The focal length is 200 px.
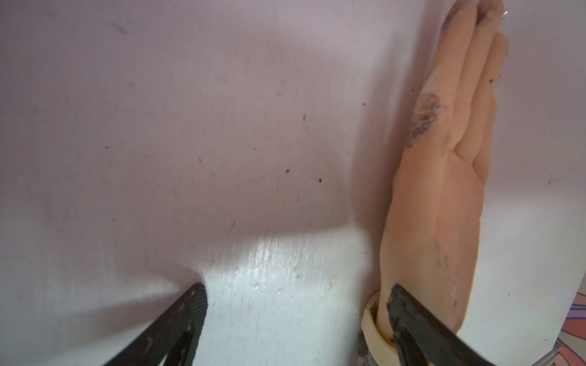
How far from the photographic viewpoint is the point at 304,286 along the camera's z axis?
0.12 metres

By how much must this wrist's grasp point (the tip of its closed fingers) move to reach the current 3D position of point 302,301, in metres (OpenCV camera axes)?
(0.006, 0.017, 0.026)

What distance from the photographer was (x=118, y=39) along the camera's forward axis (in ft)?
0.21

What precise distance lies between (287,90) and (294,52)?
14 mm

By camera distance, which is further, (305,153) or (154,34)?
(305,153)

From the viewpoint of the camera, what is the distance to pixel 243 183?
91 mm

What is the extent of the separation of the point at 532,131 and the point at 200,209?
0.28 meters

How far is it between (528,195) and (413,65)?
0.21 metres

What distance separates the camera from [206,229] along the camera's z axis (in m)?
0.09

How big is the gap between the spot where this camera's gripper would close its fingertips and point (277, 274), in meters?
0.02

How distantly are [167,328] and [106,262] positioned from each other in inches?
1.33

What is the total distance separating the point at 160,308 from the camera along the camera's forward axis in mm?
90

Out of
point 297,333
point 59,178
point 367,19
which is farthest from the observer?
point 297,333

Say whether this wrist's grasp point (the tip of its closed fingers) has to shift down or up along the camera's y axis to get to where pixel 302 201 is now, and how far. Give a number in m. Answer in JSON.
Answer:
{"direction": "up", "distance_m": 0.040}

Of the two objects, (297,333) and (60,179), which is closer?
(60,179)

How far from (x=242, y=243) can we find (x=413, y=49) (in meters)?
0.13

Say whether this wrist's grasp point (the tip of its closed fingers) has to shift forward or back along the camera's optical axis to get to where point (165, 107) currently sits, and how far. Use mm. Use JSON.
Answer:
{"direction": "back", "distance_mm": 22}

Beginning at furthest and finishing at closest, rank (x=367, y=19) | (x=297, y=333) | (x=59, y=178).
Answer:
(x=297, y=333), (x=367, y=19), (x=59, y=178)

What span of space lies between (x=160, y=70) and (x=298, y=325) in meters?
0.14

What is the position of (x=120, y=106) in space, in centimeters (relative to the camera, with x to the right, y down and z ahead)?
(-5.8, -2.3, 6.9)

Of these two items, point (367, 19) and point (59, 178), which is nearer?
point (59, 178)

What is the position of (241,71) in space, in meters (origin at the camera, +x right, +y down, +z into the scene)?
(-0.020, -0.040, 0.080)

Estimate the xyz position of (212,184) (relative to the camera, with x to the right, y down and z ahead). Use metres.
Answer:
(-0.033, 0.002, 0.086)

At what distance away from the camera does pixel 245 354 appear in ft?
0.37

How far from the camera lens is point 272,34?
0.08 m

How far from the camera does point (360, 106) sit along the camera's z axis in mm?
103

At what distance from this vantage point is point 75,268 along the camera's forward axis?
75mm
